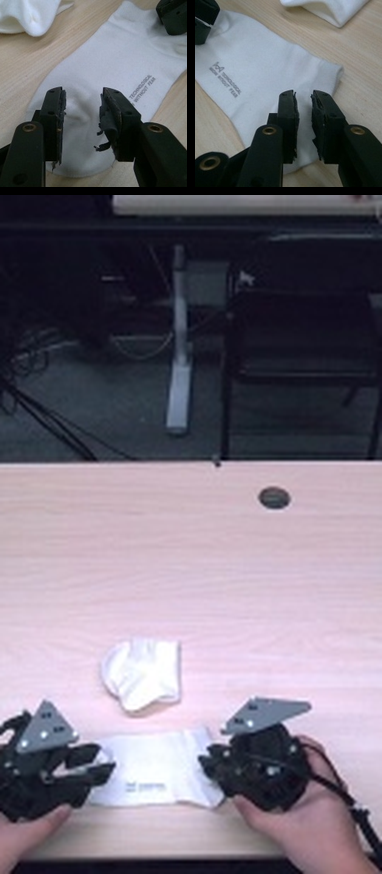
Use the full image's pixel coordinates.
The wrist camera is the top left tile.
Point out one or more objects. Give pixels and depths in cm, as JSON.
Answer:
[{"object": "sock", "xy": [121, 62], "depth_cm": 15.4}]

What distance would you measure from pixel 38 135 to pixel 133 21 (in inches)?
6.36

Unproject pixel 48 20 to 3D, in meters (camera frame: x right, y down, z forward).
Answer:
(-0.037, -0.061, 0.137)

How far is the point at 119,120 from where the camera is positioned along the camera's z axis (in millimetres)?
77

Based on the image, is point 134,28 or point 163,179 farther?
point 134,28

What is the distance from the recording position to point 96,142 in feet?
0.383

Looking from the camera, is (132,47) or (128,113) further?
(132,47)

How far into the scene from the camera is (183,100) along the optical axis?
15.3 centimetres

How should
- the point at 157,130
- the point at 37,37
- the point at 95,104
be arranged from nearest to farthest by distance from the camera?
the point at 157,130
the point at 95,104
the point at 37,37

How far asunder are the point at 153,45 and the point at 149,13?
0.044 meters

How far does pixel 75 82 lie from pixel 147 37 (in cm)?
9.1

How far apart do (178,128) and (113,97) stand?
0.258ft

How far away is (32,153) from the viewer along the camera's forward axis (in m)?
0.053

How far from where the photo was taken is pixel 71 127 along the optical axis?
0.381ft

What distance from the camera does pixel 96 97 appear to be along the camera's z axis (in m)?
0.128

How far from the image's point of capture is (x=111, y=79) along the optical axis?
143 mm

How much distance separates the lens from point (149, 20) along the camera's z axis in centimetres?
18.7

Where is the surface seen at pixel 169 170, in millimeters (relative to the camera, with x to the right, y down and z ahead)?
(22, 23, 53)
